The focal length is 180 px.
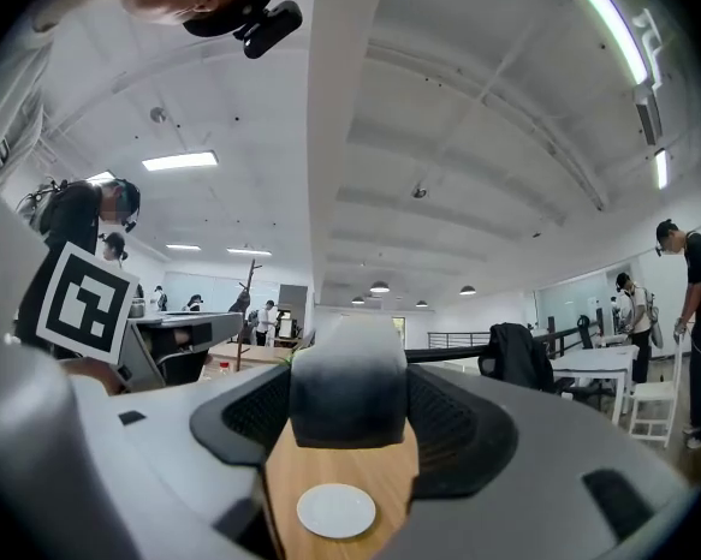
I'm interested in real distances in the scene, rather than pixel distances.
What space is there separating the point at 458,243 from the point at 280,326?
5426mm

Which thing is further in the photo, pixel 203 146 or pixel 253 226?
pixel 253 226

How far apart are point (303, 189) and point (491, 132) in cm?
335.1

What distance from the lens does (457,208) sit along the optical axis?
11.755 feet

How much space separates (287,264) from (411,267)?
4380 mm

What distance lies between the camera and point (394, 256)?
584.7 cm

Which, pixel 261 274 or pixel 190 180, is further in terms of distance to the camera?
pixel 261 274

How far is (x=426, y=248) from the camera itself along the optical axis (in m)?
5.285

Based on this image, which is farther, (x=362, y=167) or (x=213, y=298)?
(x=213, y=298)

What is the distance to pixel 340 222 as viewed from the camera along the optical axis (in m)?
4.466

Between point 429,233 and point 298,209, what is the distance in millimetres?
3439

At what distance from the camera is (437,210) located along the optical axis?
147.95 inches

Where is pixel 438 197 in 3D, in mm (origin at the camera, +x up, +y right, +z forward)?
(1673, 1790, 3345)

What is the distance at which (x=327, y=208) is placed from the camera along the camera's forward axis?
63.09 inches

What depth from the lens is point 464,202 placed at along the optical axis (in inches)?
131.82

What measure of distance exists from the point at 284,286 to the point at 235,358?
440.6 cm

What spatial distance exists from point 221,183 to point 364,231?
358.4 centimetres

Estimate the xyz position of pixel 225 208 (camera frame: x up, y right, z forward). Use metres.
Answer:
(1.808, -3.139, 3.882)

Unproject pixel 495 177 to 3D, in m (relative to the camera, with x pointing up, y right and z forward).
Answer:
(1.839, 2.619, 2.530)

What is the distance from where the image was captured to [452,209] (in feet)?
11.908

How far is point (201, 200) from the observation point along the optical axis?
3.464m

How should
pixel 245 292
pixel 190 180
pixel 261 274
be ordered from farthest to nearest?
pixel 261 274 > pixel 190 180 > pixel 245 292

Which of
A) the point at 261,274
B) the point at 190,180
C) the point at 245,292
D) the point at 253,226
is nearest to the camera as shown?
the point at 245,292
